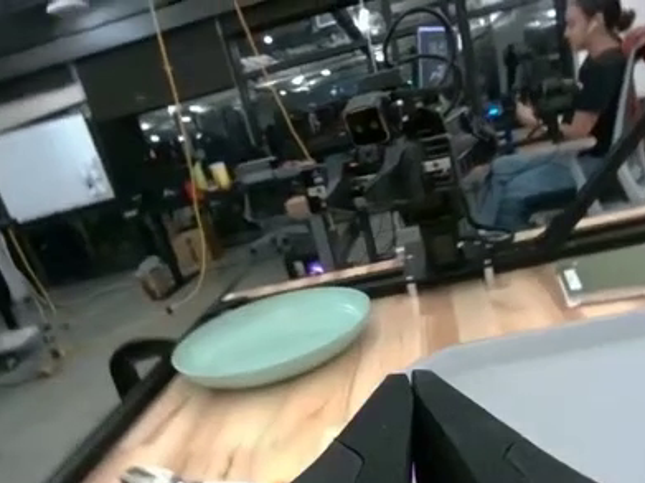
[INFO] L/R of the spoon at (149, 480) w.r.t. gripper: Left.
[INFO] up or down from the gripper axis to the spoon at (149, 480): Down.
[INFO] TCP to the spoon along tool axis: 0.267 meters.
